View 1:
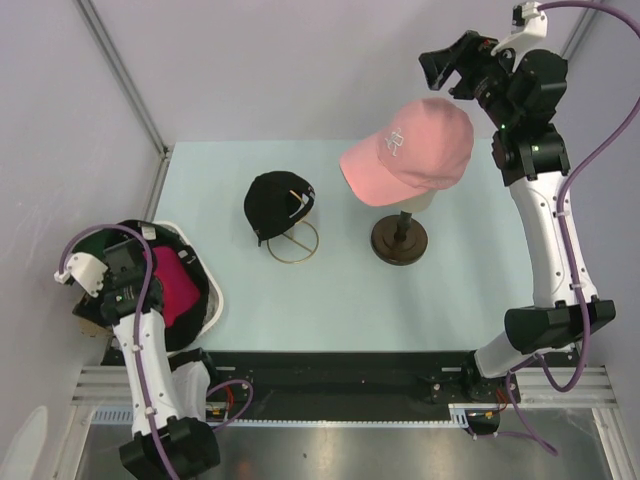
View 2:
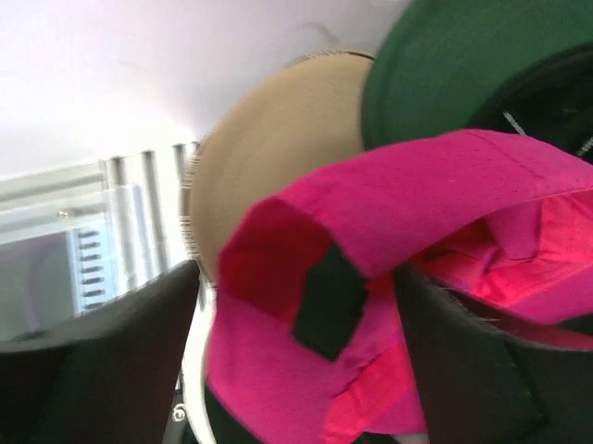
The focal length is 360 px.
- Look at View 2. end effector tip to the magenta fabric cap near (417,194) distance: 5.8 centimetres.
